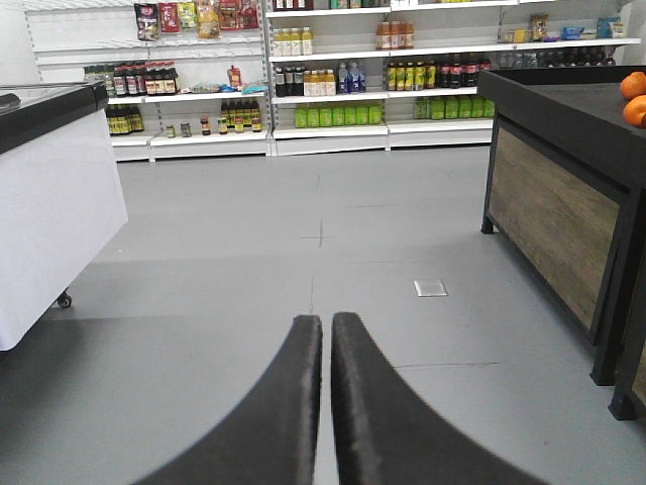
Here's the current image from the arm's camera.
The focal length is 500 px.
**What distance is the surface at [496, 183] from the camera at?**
around 225 cm

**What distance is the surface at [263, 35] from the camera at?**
around 393 cm

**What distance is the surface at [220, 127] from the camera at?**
around 399 cm

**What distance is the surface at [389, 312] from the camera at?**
around 185 cm

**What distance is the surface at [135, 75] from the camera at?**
around 390 cm

